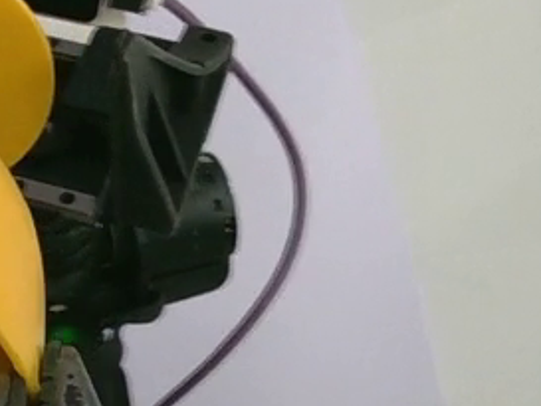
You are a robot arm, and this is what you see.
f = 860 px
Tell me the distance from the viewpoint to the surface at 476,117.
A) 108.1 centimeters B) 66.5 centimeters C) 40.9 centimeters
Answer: A
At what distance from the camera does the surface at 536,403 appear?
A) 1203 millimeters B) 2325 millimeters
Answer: A
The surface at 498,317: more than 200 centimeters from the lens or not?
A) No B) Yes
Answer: A
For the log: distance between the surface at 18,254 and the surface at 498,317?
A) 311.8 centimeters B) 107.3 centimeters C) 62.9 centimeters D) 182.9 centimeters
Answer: B
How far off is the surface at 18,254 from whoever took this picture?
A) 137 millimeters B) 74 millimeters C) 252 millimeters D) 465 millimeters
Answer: A
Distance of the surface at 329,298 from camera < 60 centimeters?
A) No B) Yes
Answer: A
